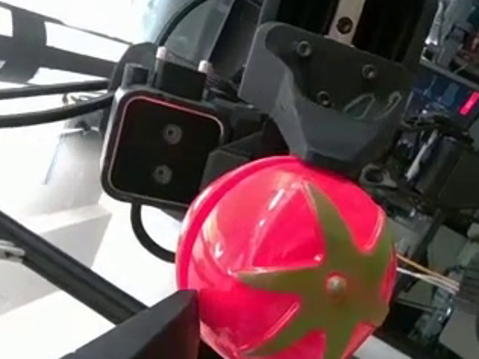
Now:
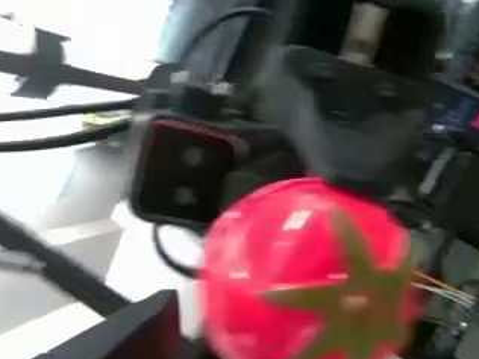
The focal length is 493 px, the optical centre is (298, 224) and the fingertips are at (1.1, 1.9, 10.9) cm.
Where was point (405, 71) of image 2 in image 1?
[389, 53]
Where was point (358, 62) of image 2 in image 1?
[340, 42]
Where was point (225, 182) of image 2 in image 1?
[206, 162]
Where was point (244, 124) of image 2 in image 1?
[225, 104]
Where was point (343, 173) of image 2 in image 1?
[321, 152]
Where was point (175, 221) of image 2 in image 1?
[152, 201]
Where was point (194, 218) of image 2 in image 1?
[173, 198]
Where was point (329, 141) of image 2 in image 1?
[308, 120]
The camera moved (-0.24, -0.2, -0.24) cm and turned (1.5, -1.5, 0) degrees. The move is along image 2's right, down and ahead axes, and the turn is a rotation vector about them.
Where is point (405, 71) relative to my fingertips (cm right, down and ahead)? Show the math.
In image 1: (389, 53)
Lens distortion: small
Corrected for the turn = (389, 53) rotated by (-1.5, 1.5, 0) degrees = (402, 66)
Shift in y = 66 - 71 = -5 px, too small to triangulate
Depth by eye ~ 19.7 cm
Right of the camera = (x - centre x) * depth / focal length = (405 - 298) * 19.7 / 493 = 4.3 cm
Down from the camera = (y - centre y) * depth / focal length = (71 - 224) * 19.7 / 493 = -6.1 cm
Offset = (right, down, depth) - fingertips = (4.3, -6.1, 19.7) - (1.1, 1.9, 10.9) = (3.2, -8.0, 8.8) cm
Between the fingers? no
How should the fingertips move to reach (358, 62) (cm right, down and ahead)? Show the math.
In image 1: (340, 42)
Lens distortion: small
Corrected for the turn = (340, 42) rotated by (-1.5, 1.5, 0) degrees = (353, 56)
Shift in y = 56 - 62 = -6 px, too small to triangulate
Depth by eye ~ 19.3 cm
Right of the camera = (x - centre x) * depth / focal length = (358 - 298) * 19.3 / 493 = 2.3 cm
Down from the camera = (y - centre y) * depth / focal length = (62 - 224) * 19.3 / 493 = -6.3 cm
Offset = (right, down, depth) - fingertips = (2.3, -6.3, 19.3) - (1.1, 1.9, 10.9) = (1.2, -8.2, 8.4) cm
Between the fingers? no
